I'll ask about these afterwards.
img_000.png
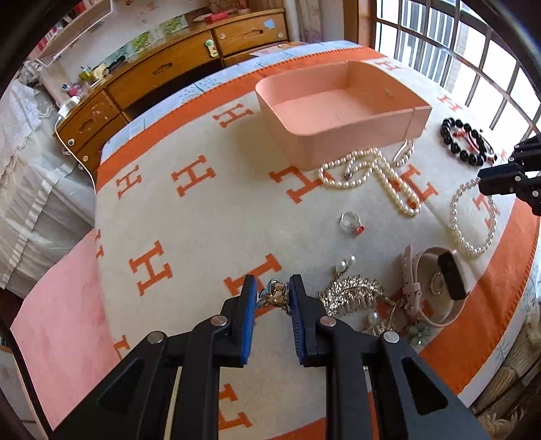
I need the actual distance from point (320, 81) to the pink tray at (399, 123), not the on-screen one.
13.0 cm
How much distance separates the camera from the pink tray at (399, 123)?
17.0 cm
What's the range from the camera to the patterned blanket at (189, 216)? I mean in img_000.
20.2 cm
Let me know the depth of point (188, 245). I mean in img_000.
18.9 cm
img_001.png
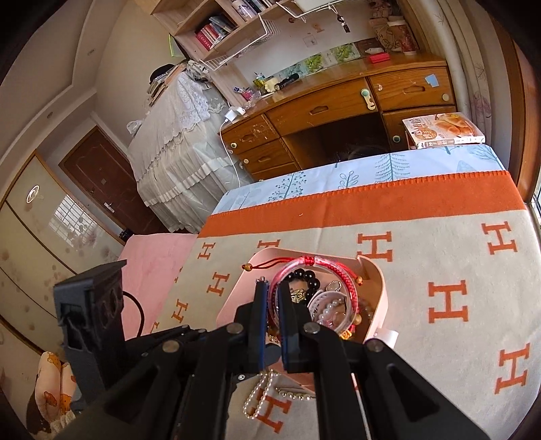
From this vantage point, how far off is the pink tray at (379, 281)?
16.4 cm
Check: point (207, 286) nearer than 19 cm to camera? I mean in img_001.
nope
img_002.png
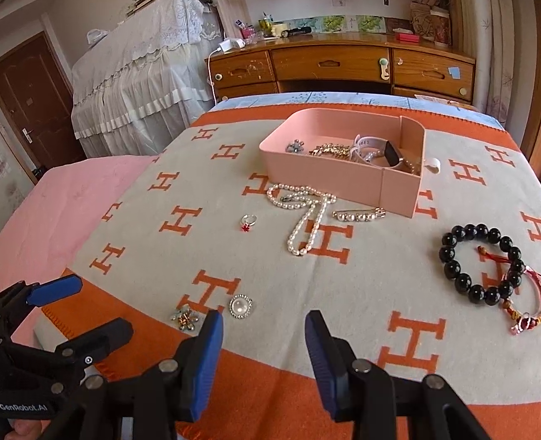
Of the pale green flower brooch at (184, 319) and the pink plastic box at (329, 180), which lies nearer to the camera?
the pale green flower brooch
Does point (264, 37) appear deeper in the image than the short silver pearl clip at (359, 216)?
yep
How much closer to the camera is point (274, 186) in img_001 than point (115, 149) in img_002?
114.3 cm
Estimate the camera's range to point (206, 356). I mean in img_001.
6.1 cm
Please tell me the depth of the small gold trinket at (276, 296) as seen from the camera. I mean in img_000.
14.9 cm
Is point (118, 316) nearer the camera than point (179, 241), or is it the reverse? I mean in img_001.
point (118, 316)
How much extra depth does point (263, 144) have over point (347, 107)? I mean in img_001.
33.7 cm
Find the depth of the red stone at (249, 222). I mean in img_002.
26.4 cm
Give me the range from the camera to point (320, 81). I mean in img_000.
23.1 cm
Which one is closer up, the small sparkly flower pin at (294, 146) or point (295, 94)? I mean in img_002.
the small sparkly flower pin at (294, 146)
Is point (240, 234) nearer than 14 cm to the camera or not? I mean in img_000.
nope
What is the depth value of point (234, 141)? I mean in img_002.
40.9 cm
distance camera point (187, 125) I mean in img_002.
126.4 cm
